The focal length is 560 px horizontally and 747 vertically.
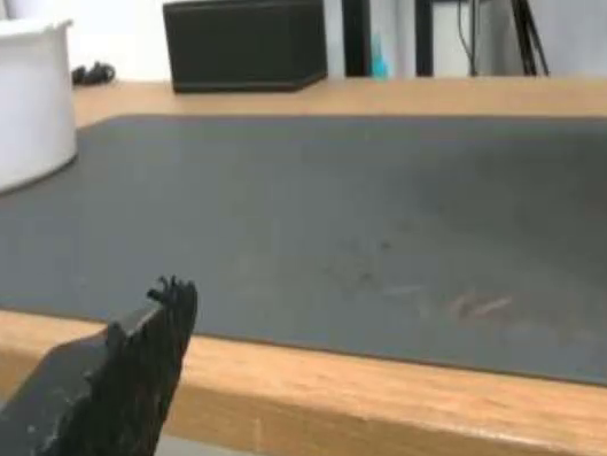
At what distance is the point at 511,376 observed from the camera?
0.215 meters

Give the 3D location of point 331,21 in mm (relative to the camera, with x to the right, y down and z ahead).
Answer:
(58, -299, 1124)

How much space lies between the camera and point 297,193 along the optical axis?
16.88 inches

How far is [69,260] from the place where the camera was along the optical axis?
373 millimetres

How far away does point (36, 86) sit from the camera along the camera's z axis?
1.610ft

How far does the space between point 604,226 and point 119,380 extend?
0.301 metres

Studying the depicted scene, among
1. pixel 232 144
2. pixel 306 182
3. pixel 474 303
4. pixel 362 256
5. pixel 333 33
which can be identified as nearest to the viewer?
pixel 474 303

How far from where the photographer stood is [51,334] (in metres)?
0.296

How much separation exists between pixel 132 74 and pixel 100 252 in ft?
2.465

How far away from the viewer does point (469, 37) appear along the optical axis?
187.6 centimetres

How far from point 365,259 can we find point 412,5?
53.64 inches

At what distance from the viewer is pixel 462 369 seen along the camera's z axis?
223 mm

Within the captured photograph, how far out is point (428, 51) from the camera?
1501 mm

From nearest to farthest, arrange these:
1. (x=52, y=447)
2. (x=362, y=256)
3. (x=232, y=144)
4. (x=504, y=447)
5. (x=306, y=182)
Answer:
(x=52, y=447) → (x=504, y=447) → (x=362, y=256) → (x=306, y=182) → (x=232, y=144)

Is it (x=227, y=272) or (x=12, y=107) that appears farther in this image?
(x=12, y=107)

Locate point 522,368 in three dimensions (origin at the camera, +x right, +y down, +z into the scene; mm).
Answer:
(89, 42, 215)

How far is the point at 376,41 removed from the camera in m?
1.224

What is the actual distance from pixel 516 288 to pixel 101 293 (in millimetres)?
223

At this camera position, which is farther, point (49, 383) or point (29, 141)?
point (29, 141)

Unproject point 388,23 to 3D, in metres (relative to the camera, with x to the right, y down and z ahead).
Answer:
(0.215, -0.379, 1.418)

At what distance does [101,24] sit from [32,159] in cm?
63.7

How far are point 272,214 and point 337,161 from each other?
111mm

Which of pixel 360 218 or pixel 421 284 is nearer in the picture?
pixel 421 284
